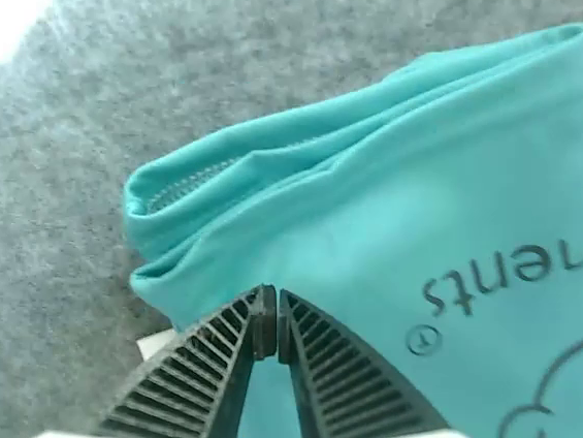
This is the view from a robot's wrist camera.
1. How big is the depth gap between the spot at pixel <246, 22> and the spot at pixel <365, 350>? (in metres) Answer in a sentence.
I'd say 0.05 meters.
2. Tell me how far into the scene the spot at pixel <156, 383> sits, measured from the camera. (in metres) Tell me briefly.
Close to 0.09 meters.
3. Estimate the distance between the camera and the spot at pixel <212, 406>. (in metres) Answer in a sentence.
The camera is 0.09 meters from the spot at pixel <212, 406>.
